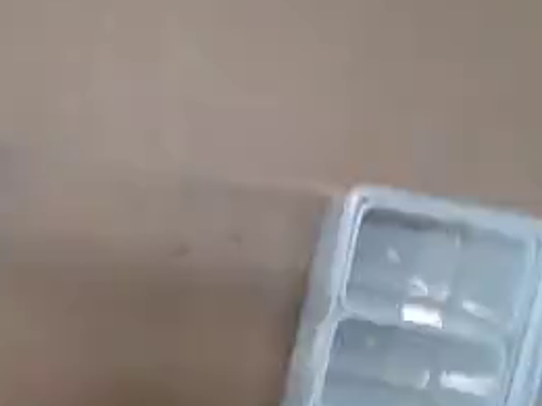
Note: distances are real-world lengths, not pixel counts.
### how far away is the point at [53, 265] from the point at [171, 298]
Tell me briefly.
roughly 8 centimeters

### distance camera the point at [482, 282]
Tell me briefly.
Approximately 50 centimeters.

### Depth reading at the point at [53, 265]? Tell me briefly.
The camera is 49 centimeters from the point at [53, 265].

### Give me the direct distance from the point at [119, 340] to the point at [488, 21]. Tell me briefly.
Around 29 centimeters, point to point.

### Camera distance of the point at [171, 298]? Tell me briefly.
The camera is 50 centimeters from the point at [171, 298].

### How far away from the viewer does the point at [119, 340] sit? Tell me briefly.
49 centimeters or so.

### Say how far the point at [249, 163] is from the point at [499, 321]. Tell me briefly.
They're about 17 centimeters apart.

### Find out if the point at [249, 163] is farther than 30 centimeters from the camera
yes

